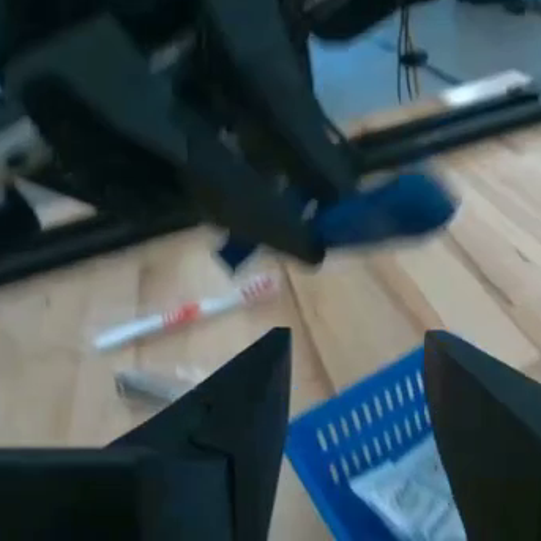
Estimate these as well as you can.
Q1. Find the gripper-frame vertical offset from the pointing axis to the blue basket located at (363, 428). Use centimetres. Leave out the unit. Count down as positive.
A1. 12.5

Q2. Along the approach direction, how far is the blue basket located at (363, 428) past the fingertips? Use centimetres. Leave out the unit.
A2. 13.0

